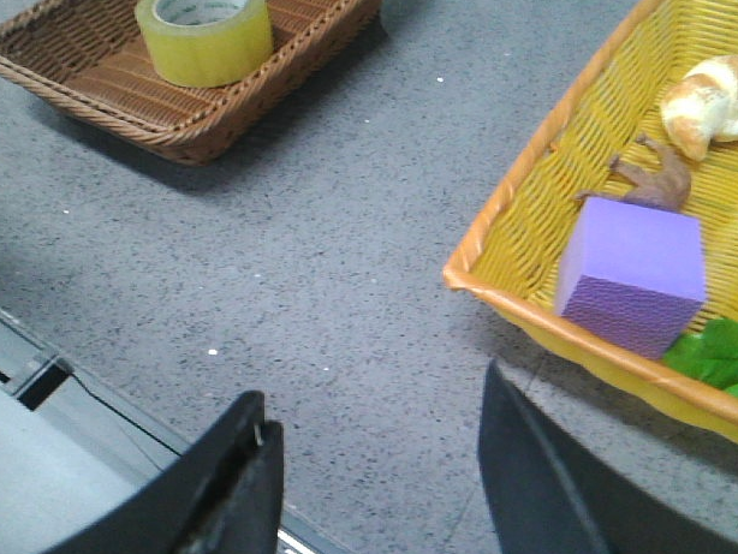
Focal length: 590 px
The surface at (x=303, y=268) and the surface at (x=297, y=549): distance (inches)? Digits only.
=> 7.0
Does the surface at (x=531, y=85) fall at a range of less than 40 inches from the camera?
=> Yes
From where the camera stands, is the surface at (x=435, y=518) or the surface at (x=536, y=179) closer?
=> surface at (x=435, y=518)
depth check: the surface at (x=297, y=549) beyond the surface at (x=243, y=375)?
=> No
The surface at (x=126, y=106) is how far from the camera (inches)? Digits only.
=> 19.9
